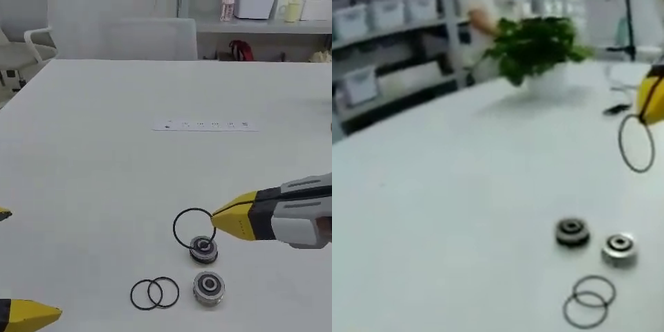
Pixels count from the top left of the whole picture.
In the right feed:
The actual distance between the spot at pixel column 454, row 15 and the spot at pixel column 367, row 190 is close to 240.0 cm.
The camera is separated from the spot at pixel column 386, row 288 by 31.2 cm.
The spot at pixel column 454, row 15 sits 247.0 cm from the camera.
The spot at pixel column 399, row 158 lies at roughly 70.0 cm from the camera.
